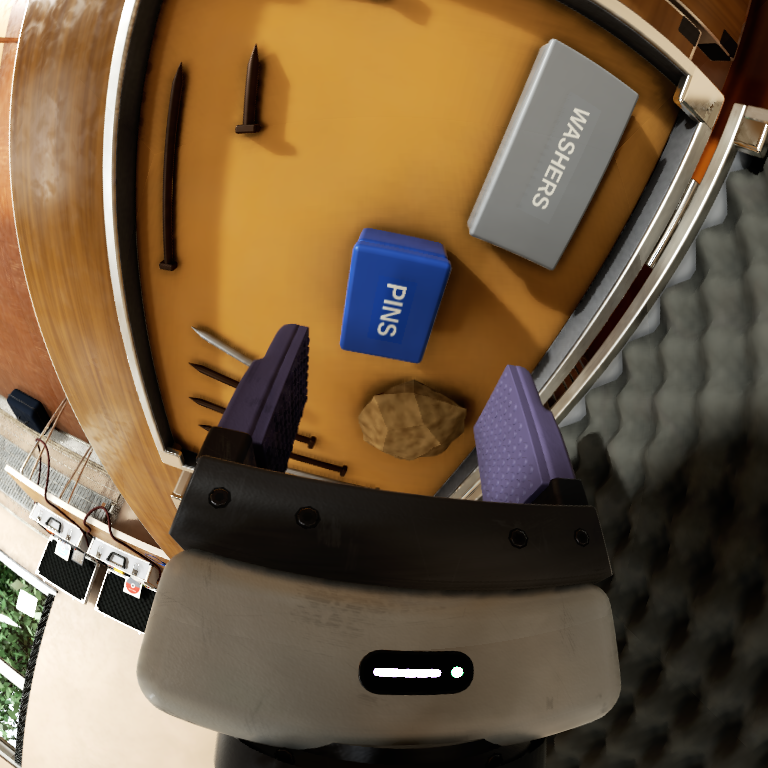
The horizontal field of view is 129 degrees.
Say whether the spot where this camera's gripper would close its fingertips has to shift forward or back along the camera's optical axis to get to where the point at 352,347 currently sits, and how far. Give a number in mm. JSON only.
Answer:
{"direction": "forward", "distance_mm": 48}

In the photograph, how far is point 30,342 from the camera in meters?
1.276

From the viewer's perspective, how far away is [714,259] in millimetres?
105

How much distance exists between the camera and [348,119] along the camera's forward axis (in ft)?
0.420

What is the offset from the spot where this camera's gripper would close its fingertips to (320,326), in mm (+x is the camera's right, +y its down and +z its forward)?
(-47, -36, 81)

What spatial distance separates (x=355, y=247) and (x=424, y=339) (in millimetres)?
59

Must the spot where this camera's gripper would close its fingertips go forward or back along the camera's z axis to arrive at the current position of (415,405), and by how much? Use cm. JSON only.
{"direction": "forward", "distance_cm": 9.5}

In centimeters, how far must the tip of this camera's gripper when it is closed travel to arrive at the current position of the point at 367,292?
5.2

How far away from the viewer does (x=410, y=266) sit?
0.147 metres

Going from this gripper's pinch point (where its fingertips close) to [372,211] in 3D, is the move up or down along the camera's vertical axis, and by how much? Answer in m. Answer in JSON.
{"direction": "up", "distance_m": 0.089}

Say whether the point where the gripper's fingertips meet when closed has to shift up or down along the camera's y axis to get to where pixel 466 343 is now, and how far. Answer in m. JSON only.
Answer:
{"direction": "up", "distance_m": 0.026}

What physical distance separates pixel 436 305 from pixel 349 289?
4.2 centimetres

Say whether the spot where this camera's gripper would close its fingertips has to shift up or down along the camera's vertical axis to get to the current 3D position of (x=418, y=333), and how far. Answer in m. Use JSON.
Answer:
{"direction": "up", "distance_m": 0.025}

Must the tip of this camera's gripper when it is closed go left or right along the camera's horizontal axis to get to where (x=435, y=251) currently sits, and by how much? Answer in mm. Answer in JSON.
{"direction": "right", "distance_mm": 18}

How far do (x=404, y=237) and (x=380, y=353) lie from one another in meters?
0.063

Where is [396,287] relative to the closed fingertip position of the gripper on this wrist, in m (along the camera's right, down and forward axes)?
(-0.001, -0.044, 0.023)

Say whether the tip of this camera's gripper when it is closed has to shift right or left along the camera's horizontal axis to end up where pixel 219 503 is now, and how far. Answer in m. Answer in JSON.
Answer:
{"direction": "left", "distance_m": 0.038}

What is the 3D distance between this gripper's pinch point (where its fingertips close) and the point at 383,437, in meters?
0.114

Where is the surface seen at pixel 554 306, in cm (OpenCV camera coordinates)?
(10.6, -4.8, 18.9)

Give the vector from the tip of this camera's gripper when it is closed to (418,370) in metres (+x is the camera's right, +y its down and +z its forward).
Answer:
(0.017, -0.009, 0.100)
